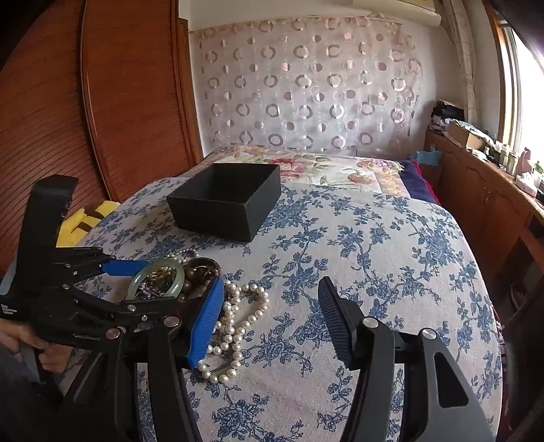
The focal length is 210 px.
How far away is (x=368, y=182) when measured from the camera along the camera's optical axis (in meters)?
1.005

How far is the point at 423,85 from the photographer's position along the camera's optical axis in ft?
4.077

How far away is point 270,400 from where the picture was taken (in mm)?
117

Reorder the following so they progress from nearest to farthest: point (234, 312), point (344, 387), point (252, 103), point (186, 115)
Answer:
1. point (344, 387)
2. point (234, 312)
3. point (186, 115)
4. point (252, 103)

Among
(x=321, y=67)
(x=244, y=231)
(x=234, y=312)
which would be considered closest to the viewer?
(x=234, y=312)

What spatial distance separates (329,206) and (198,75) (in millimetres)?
2382

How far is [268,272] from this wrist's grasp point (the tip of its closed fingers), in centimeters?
9.3

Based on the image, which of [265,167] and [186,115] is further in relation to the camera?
[186,115]

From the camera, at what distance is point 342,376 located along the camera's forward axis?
126mm

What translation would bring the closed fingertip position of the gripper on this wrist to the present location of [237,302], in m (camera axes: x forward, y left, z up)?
(0.055, 0.033, -0.031)

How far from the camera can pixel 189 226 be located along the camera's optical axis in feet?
0.928

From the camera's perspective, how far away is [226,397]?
0.391ft

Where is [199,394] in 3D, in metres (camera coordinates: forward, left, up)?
(0.120, 0.056, -0.130)

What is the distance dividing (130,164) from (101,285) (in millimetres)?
919

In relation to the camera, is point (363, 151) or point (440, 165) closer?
point (440, 165)

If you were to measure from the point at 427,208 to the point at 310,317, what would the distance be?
0.293 meters

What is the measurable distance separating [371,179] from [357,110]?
1099mm

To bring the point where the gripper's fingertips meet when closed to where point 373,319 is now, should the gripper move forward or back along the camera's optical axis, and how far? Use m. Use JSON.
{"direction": "back", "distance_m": 0.056}

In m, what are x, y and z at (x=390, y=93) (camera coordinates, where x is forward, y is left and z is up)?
(1.425, -1.128, 1.279)

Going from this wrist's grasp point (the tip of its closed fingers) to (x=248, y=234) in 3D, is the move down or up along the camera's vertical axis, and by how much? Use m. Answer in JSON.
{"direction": "up", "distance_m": 0.030}

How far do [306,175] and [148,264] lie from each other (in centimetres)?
100.8

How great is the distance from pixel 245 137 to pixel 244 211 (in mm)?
2146

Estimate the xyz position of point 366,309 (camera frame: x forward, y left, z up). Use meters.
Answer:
(0.172, -0.090, -0.076)

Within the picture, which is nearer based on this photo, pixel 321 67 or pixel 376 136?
pixel 321 67

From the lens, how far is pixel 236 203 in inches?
9.00

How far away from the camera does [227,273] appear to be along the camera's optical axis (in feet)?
0.734

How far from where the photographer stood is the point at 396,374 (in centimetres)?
11.6
